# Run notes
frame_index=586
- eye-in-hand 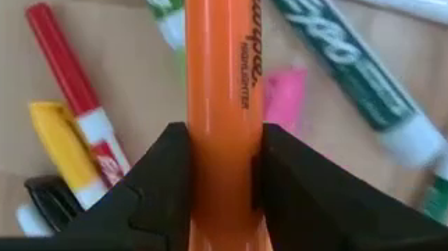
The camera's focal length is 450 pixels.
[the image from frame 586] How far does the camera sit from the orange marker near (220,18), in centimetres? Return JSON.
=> {"value_cm": 9.2}
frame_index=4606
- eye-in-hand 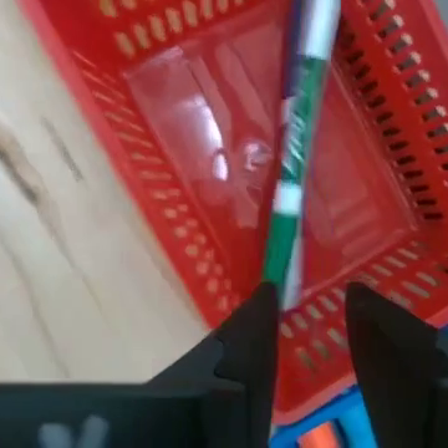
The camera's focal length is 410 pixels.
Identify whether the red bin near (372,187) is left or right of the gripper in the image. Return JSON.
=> {"value": "right"}
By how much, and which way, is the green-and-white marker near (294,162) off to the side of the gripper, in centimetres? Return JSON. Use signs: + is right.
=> {"right_cm": -0.2}
